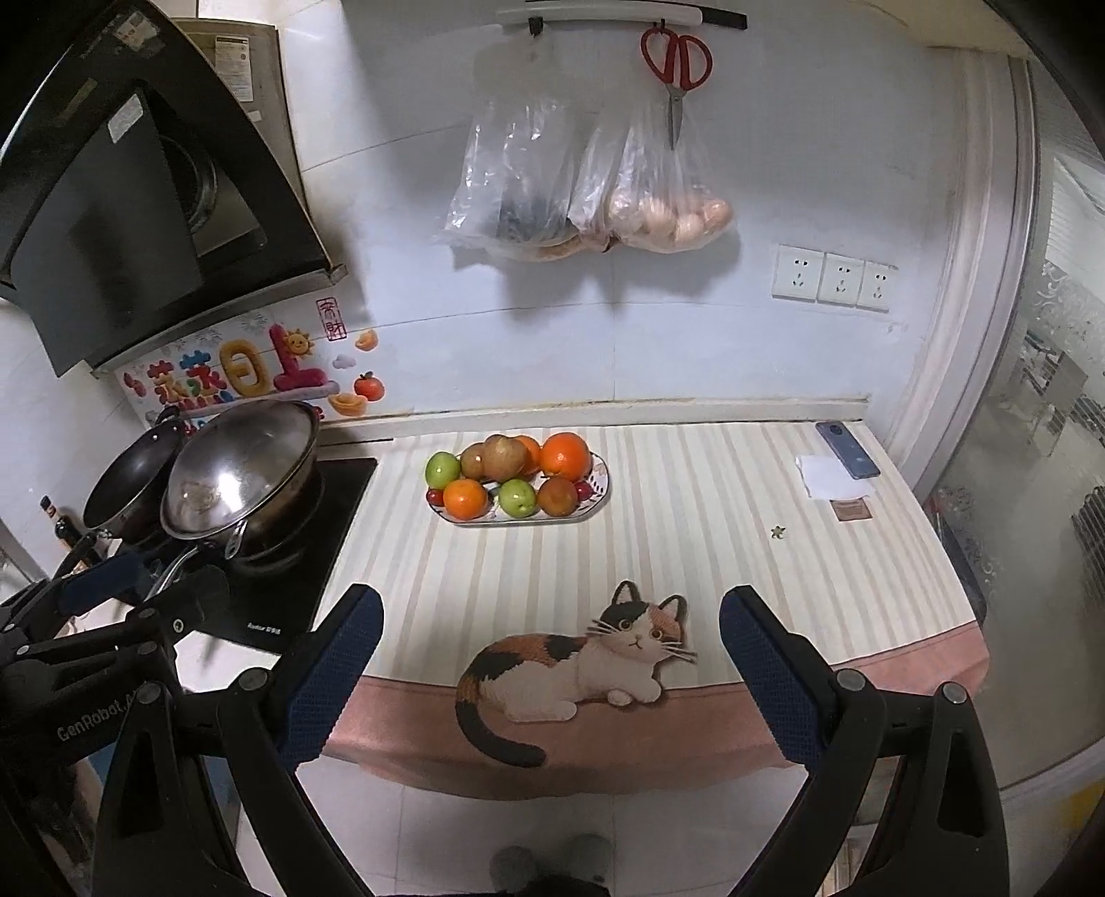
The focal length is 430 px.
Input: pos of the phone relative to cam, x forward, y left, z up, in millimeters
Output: (669, -565, 43)
